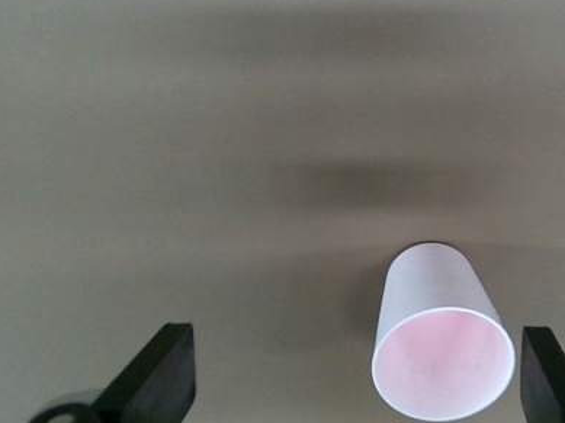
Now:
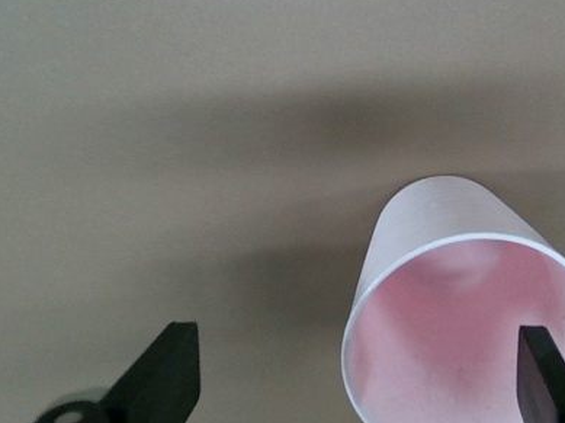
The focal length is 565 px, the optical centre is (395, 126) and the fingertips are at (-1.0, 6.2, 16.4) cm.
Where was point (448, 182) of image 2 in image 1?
[439, 252]
